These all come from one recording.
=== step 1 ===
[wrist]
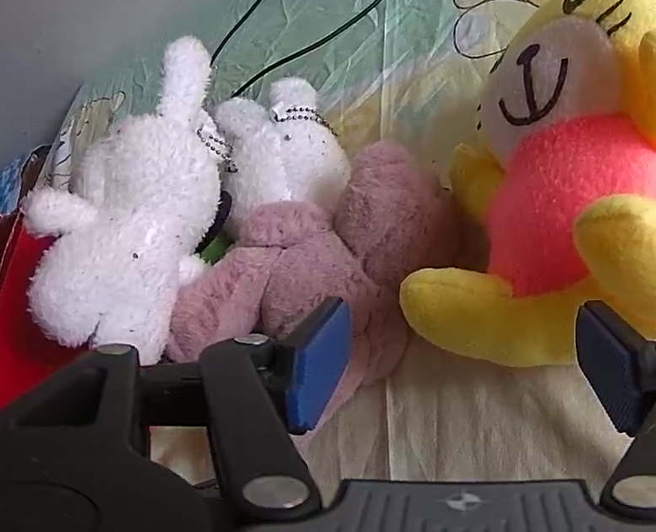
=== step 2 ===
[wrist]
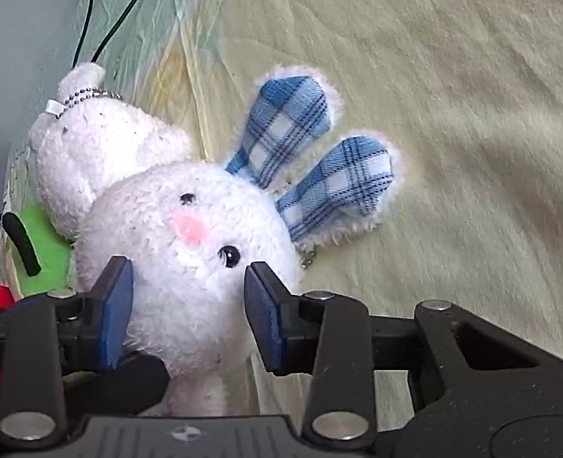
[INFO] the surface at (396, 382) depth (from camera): 15.3 centimetres
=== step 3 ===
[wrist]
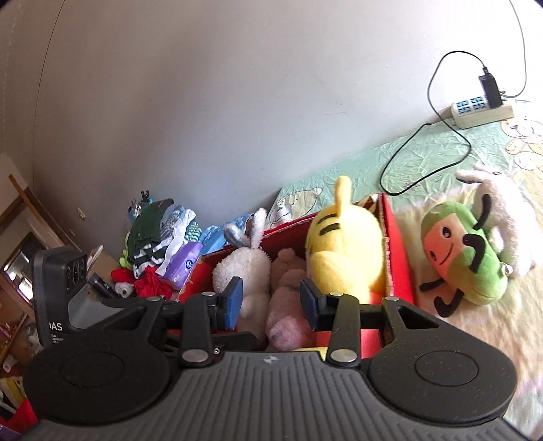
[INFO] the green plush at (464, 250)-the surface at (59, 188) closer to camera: the green plush at (464, 250)
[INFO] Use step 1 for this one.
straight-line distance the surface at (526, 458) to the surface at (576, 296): 8.3 centimetres
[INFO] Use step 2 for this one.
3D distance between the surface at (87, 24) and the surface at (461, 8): 47.8 centimetres
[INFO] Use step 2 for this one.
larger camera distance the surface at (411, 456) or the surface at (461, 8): the surface at (461, 8)
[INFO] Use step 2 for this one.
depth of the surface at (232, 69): 26.3 centimetres
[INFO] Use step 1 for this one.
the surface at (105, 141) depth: 29.3 centimetres
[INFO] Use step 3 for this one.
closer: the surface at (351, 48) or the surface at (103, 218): the surface at (351, 48)
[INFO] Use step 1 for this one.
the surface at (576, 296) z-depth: 20.3 centimetres
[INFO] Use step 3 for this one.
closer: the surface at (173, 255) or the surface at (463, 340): the surface at (463, 340)
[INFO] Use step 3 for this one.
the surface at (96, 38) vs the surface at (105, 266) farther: the surface at (105, 266)
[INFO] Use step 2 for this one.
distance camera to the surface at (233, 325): 14.3 centimetres
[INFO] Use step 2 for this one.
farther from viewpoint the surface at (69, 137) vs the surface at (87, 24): the surface at (87, 24)
